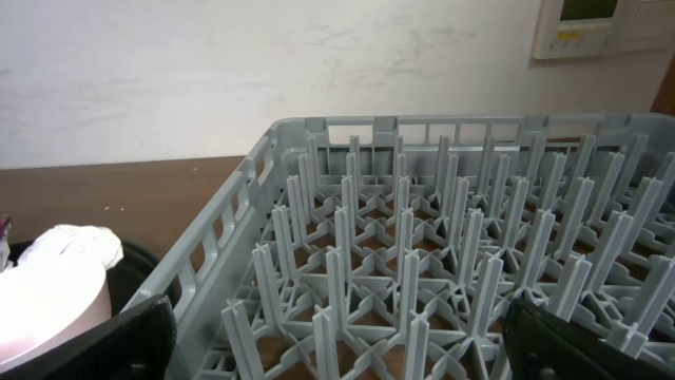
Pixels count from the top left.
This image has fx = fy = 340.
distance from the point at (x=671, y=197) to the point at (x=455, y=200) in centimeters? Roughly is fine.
26
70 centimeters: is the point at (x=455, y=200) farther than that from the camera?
no
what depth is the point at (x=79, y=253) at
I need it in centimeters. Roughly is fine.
37
